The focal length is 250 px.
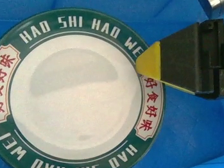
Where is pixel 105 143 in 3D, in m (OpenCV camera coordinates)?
(-0.006, 0.063, 0.262)

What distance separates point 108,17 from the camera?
285 millimetres

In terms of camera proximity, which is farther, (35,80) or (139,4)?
(139,4)

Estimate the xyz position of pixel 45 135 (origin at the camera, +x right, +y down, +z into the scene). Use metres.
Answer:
(-0.063, 0.050, 0.246)

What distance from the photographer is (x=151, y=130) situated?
0.861 feet

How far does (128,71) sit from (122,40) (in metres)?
0.036

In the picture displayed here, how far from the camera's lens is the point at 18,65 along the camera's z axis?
0.840 feet

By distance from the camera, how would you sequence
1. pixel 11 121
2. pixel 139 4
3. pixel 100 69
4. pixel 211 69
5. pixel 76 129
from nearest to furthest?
pixel 211 69
pixel 11 121
pixel 76 129
pixel 100 69
pixel 139 4

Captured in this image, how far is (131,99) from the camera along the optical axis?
0.276m

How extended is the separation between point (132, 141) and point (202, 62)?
0.107m

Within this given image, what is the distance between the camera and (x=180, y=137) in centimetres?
33.0

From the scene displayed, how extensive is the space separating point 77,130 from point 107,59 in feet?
0.281

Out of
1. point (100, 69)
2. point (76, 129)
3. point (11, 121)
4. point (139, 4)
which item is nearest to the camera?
point (11, 121)

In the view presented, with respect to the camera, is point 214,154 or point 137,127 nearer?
point 137,127

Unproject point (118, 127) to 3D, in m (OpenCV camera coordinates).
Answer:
(0.008, 0.047, 0.267)

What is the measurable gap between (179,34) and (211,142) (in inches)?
7.92

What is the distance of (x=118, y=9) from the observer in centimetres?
31.9

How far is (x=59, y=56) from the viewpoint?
277mm

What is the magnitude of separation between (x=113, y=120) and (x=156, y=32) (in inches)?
6.45

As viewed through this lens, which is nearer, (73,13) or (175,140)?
(73,13)

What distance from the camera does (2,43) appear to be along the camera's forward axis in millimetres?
251

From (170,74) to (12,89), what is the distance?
14.8cm

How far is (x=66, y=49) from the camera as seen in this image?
0.278 m
